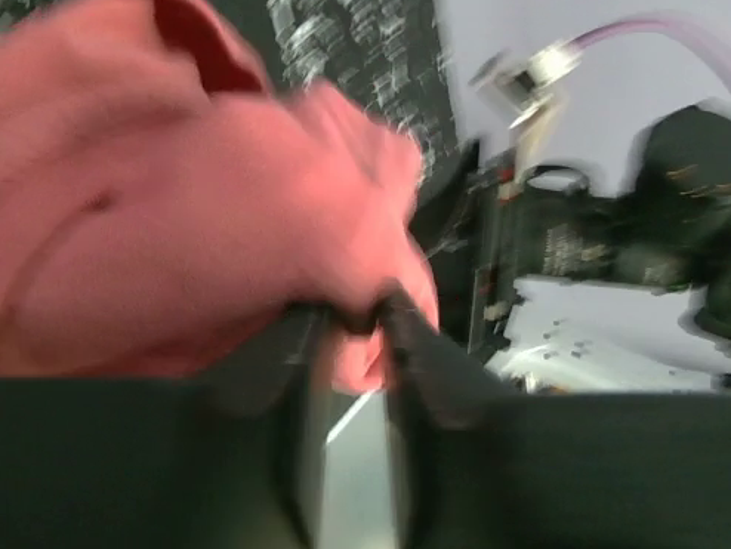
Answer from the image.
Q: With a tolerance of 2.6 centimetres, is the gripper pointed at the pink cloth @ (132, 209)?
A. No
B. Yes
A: A. No
